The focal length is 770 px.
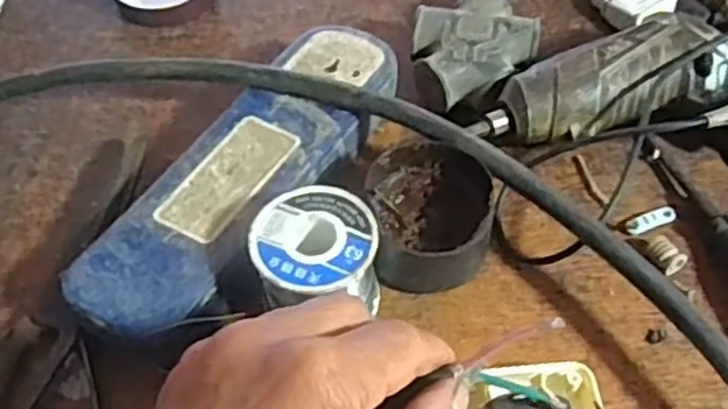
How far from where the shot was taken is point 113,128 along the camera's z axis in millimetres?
425

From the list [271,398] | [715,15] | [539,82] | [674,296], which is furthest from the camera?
[715,15]

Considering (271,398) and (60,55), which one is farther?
(60,55)

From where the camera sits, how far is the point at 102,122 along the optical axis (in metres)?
0.43

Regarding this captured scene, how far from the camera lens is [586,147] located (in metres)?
0.40

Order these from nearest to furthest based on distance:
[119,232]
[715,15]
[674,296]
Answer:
[674,296]
[119,232]
[715,15]

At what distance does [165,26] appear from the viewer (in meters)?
0.48

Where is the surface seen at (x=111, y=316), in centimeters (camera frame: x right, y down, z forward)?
(-10.3, 4.6, 31.4)

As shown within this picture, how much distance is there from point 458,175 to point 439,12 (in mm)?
110

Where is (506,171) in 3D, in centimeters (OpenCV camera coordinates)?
(6.4, -1.5, 34.3)

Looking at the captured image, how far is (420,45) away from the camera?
1.383ft

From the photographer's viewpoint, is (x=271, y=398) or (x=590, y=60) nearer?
(x=271, y=398)

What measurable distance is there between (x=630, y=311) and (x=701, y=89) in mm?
122

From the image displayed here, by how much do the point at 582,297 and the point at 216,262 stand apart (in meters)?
0.16

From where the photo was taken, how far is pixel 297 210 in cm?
32.3

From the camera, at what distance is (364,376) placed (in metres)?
0.23

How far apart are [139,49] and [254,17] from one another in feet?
0.24

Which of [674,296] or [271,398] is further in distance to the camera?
[674,296]

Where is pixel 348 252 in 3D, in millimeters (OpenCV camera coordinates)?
(-6, 19, 310)

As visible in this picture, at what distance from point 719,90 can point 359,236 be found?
0.654 feet

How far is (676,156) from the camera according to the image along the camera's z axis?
1.295 feet

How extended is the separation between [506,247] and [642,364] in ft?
0.26

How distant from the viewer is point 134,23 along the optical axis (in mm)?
479
